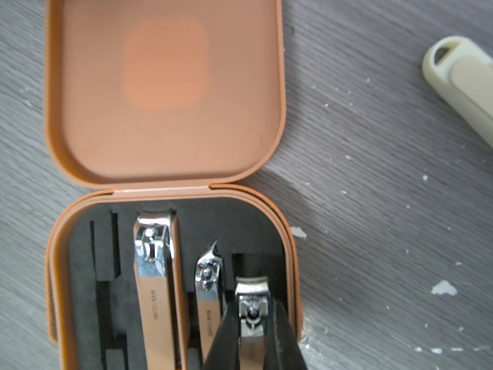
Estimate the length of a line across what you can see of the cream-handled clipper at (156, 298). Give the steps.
Real span ≈ 1.7 cm
Opposite edges: (138, 300), (178, 297)
Span in the image = sqrt((178 - 138)^2 + (300 - 297)^2) = 40 px
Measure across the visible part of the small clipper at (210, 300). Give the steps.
Real span ≈ 1.2 cm
Opposite edges: (196, 302), (224, 300)
Span in the image = sqrt((224 - 196)^2 + (302 - 300)^2) = 28 px
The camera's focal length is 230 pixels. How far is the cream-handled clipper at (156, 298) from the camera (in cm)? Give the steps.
Distance = focal length * real span / span in the image = 230 * 1.7 / 40 = 9.8 cm
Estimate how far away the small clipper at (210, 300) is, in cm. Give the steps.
Distance = focal length * real span / span in the image = 230 * 1.2 / 28 = 9.9 cm
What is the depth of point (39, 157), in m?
0.117
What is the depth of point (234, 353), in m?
0.062
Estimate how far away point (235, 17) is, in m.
0.104
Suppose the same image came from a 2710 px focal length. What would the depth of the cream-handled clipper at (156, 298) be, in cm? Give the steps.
Distance = focal length * real span / span in the image = 2710 * 1.7 / 40 = 115.2 cm
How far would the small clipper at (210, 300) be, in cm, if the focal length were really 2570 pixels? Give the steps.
Distance = focal length * real span / span in the image = 2570 * 1.2 / 28 = 110.1 cm
